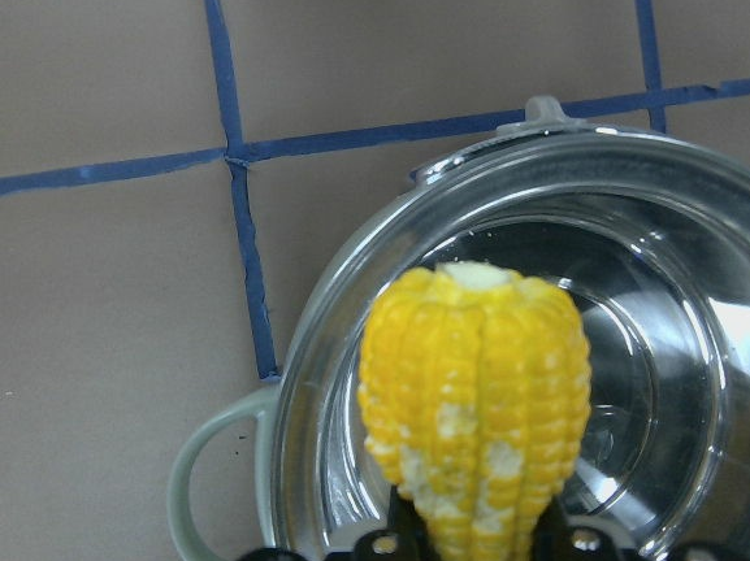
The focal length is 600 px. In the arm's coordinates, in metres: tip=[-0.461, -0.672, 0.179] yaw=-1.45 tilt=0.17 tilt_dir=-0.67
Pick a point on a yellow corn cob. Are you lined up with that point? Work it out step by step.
Yellow corn cob: pixel (475, 366)
Where the gripper would land: (466, 493)
Gap right in the image ≈ -0.005 m
Gap up in the image ≈ 0.040 m
Image right, in the arm's axes = (cos(yaw), sin(yaw)) = (cos(-1.45), sin(-1.45)) = (0.121, -0.993)
Image up, in the arm's axes = (-sin(yaw), cos(yaw)) = (0.993, 0.121)
Move = gap right · image right + gap up · image up = -0.005 · (0.121, -0.993) + 0.040 · (0.993, 0.121) = (0.039, 0.010) m
Goal = tip + move = (-0.461, -0.672) + (0.039, 0.010) = (-0.422, -0.662) m
Distance to move = √(0.039² + 0.010²) = 0.040 m
Lined up (within 0.02 m)? 0.040 ≥ 0.02, so no
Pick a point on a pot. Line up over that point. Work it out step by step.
Pot: pixel (694, 269)
Where the gripper would land: (466, 493)
Gap right in the image ≈ 0.124 m
Gap up in the image ≈ 0.059 m
Image right, in the arm's axes = (cos(yaw), sin(yaw)) = (cos(-1.45), sin(-1.45)) = (0.121, -0.993)
Image up, in the arm's axes = (-sin(yaw), cos(yaw)) = (0.993, 0.121)
Move = gap right · image right + gap up · image up = 0.124 · (0.121, -0.993) + 0.059 · (0.993, 0.121) = (0.074, -0.116) m
Goal = tip + move = (-0.461, -0.672) + (0.074, -0.116) = (-0.387, -0.788) m
Distance to move = √(0.074² + (-0.116)²) = 0.138 m
Lined up already (within 0.02 m)? 0.138 ≥ 0.02, so no
